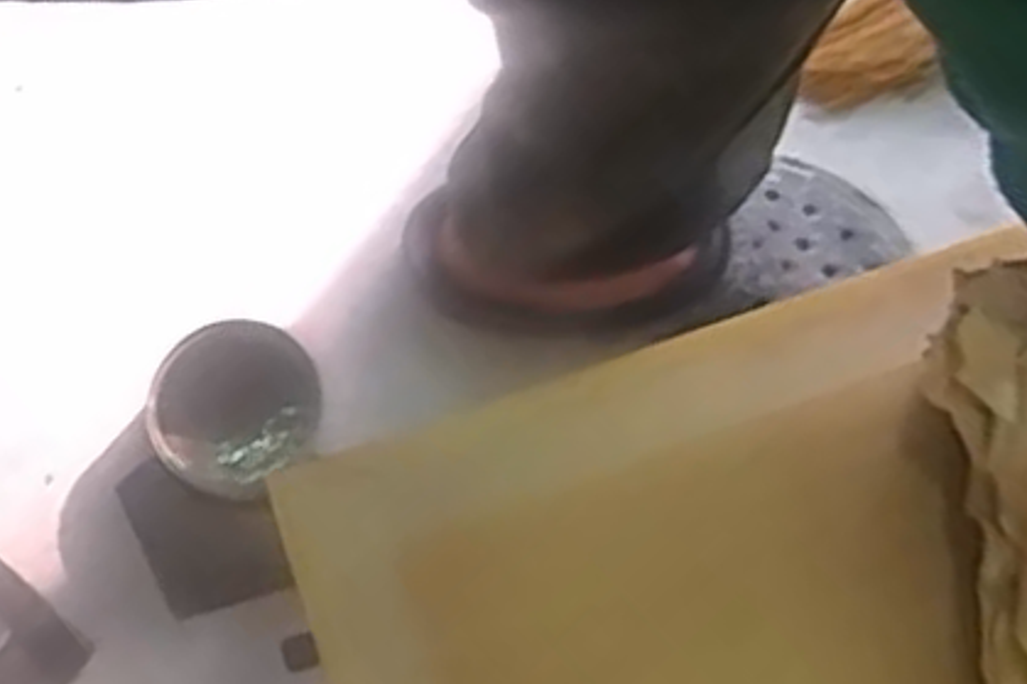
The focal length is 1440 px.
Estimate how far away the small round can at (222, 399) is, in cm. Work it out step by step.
Edges: (235, 318), (235, 501)
Actual size: about 9.1 cm
Size in the image = 501 - 318 = 183 px
Distance from the camera = focal length * actual size / size in the image = 1440 * 9.1 / 183 = 71.6 cm
